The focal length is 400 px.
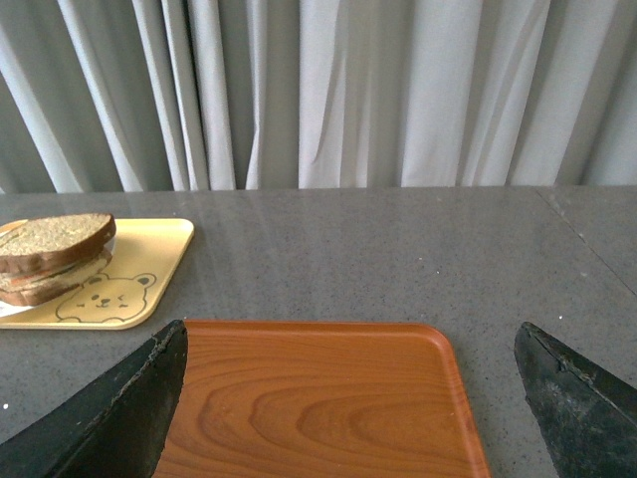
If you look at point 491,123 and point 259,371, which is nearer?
point 259,371

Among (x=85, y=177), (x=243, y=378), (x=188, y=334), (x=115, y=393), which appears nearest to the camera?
(x=115, y=393)

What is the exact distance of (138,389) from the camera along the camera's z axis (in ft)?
0.25

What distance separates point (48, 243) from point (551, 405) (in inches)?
20.73

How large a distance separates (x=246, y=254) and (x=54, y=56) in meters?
0.47

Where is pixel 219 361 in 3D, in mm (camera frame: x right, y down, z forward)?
(-99, 118, 395)

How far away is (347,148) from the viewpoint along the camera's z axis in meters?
0.67

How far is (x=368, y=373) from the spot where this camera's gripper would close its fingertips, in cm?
30.0

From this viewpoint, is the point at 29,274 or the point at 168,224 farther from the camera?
the point at 168,224

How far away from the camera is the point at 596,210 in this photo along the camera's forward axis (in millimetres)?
644

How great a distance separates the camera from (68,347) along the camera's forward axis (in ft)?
1.38

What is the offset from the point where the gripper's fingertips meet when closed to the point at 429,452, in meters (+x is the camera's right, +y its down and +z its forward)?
(0.080, 0.144, 0.214)

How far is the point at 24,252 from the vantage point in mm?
443

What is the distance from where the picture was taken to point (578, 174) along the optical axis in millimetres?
722

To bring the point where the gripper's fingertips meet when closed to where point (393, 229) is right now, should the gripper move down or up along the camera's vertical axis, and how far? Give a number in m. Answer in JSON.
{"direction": "up", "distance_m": 0.044}

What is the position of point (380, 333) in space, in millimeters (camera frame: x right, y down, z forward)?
(66, 95, 423)

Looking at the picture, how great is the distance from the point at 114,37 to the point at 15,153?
307mm

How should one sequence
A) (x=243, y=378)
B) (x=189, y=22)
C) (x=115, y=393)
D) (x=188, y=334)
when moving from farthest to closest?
(x=189, y=22), (x=188, y=334), (x=243, y=378), (x=115, y=393)

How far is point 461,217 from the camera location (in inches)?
24.85

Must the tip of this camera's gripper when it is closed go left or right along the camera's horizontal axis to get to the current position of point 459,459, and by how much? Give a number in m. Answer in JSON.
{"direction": "right", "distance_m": 0.103}

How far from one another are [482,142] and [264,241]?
39.0cm

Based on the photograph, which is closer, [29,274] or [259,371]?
[259,371]

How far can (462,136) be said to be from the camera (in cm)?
64.1

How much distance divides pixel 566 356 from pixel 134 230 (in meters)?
0.63

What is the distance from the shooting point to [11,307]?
46.1 cm

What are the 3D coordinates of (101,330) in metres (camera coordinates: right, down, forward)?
(-0.243, 0.096, 0.439)

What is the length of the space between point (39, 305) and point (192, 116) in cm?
36.1
